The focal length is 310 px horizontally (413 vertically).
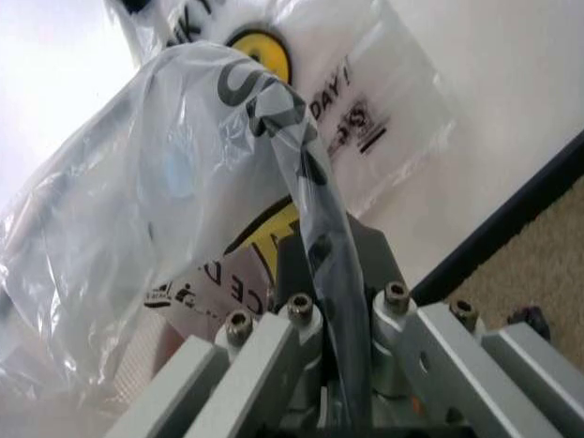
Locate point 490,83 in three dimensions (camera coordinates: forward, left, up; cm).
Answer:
(37.0, -24.4, 12.4)

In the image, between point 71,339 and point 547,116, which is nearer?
point 71,339

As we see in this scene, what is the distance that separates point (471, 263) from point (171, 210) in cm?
46.2

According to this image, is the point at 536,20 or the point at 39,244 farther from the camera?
the point at 536,20

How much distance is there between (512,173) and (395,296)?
433mm

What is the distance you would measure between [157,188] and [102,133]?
3.6 cm

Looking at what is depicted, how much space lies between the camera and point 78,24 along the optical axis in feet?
1.101

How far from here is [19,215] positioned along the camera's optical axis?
16.1 centimetres

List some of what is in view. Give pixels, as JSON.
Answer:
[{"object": "garbage bag", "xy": [317, 211]}]

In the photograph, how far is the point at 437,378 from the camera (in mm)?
73

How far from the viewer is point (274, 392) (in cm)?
7.1

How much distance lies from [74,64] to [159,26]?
12.0 cm

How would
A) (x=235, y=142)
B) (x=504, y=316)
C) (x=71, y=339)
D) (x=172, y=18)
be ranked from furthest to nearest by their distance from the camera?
(x=504, y=316), (x=172, y=18), (x=71, y=339), (x=235, y=142)

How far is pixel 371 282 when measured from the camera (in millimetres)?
101

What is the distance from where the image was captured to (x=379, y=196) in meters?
0.395

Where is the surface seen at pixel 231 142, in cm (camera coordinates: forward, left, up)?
(12.0, 2.4, 2.3)

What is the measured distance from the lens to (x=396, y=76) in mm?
333

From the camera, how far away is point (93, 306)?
165mm
